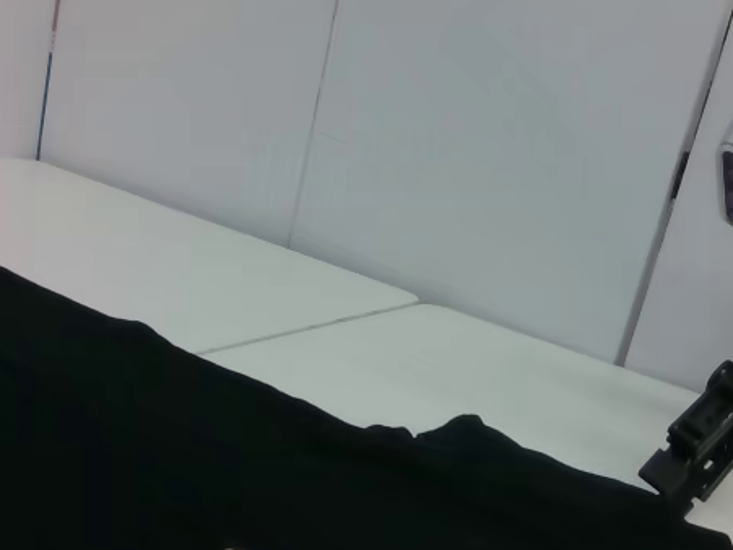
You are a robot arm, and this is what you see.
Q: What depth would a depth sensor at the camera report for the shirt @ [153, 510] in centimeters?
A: Looks like 44.5 cm.
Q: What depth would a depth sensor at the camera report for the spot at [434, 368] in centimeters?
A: Looks like 76.9 cm.
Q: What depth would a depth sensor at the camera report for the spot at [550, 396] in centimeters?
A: Looks like 76.4 cm.
